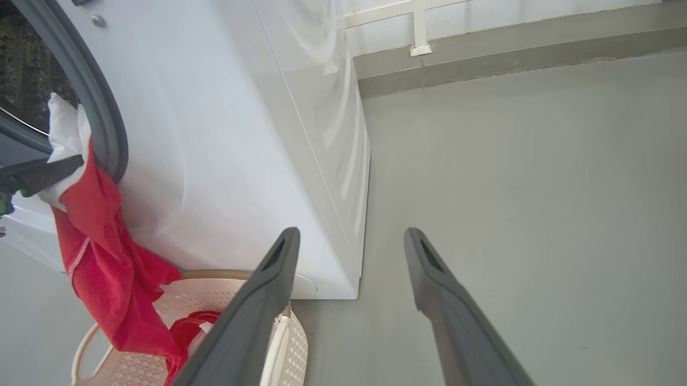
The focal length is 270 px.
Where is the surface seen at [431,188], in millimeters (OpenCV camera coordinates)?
(196, -10, 576)

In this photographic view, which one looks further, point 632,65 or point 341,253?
point 632,65

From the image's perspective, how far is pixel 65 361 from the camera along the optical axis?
50.7 cm

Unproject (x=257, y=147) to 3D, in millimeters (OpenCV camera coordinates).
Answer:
(-71, -38, 219)

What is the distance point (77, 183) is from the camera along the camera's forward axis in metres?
0.246

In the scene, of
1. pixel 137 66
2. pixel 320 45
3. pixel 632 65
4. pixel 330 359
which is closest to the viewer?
pixel 137 66

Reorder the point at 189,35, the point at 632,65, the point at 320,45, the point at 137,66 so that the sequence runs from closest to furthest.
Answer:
the point at 189,35
the point at 137,66
the point at 320,45
the point at 632,65

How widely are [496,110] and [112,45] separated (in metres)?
0.803

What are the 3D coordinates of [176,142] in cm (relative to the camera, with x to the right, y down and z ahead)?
(-14.7, -4.5, 23.1)

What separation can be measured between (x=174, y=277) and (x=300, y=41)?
0.368 m

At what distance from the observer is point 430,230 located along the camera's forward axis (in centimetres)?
50.0

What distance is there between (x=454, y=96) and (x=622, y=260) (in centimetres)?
60.8

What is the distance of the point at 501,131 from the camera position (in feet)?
2.133

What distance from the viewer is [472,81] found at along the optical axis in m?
0.862

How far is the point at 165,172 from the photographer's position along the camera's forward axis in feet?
0.893

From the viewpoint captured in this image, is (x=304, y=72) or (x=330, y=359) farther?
(x=330, y=359)

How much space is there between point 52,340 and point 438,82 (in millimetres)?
1245

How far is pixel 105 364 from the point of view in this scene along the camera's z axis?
34.8 centimetres

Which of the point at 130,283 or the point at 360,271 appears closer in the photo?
the point at 130,283

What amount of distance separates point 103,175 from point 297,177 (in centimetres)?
21.6

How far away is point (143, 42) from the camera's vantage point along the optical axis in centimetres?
17.2

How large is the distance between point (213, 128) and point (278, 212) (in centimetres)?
10.6

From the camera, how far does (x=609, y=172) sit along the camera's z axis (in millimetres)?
483
